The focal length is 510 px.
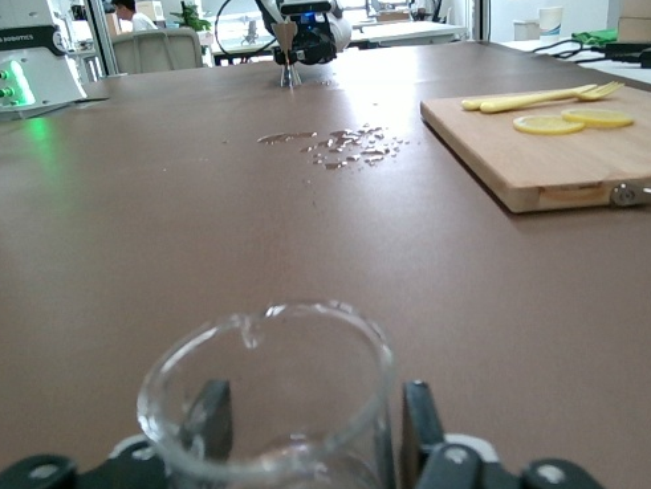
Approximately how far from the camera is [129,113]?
865 millimetres

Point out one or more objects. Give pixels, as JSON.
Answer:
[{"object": "empty glass beaker", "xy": [271, 410]}]

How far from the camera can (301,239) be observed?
0.310m

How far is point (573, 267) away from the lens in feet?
0.796

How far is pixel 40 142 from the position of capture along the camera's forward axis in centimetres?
69.5

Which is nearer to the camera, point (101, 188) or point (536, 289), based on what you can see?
point (536, 289)

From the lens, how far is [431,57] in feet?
3.993

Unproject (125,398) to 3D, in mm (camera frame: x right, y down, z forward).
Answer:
(-73, 56, 195)

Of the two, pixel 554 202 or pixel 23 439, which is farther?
pixel 554 202

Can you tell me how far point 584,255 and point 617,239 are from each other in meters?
0.029

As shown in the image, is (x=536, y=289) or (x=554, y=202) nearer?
(x=536, y=289)

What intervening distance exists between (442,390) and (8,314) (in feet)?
0.709

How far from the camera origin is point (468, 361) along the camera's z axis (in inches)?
7.48

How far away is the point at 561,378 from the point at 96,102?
3.546ft

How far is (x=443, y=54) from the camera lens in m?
1.257

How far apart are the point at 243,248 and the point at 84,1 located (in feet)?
5.054

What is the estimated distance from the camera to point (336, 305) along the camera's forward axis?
0.231 meters

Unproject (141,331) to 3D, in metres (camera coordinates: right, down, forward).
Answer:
(-0.082, 0.039, 0.235)
